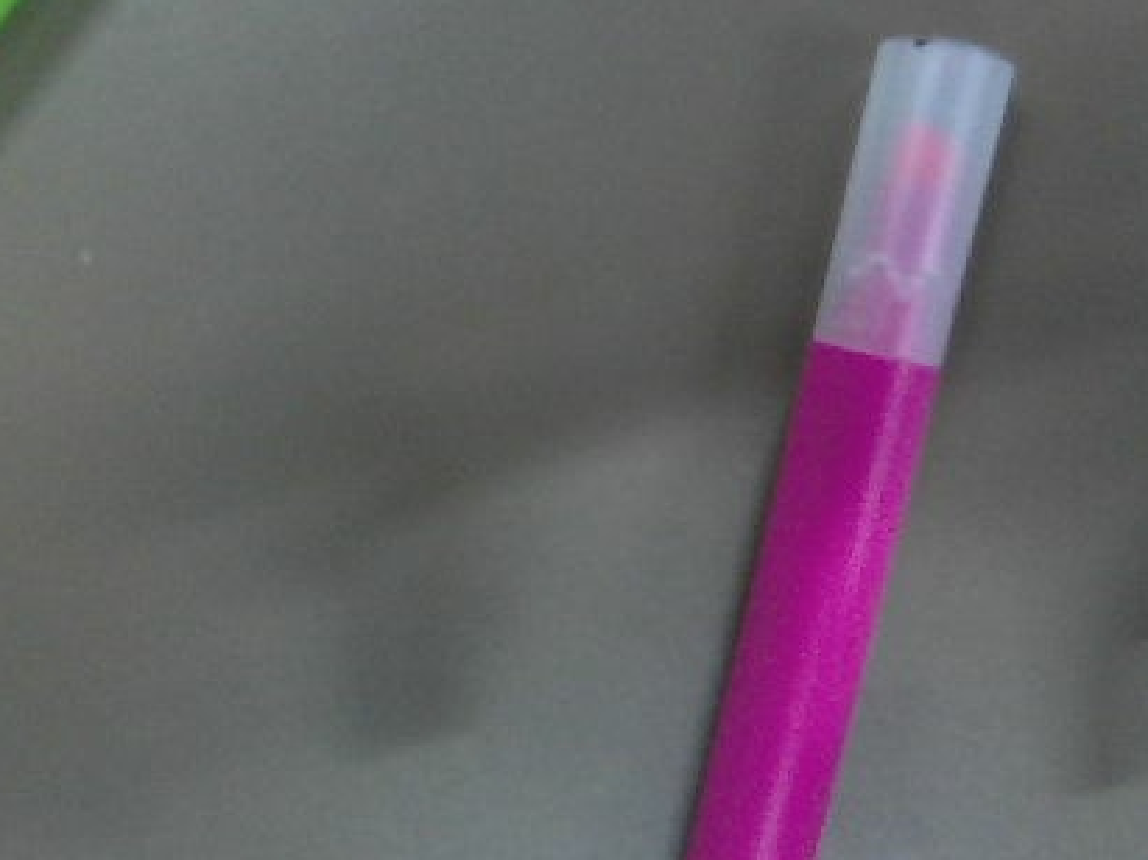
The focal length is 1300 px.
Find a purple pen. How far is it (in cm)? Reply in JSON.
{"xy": [937, 99], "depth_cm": 14.3}
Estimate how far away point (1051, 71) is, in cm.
15.3
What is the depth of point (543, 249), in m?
0.158
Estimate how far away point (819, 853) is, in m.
0.165
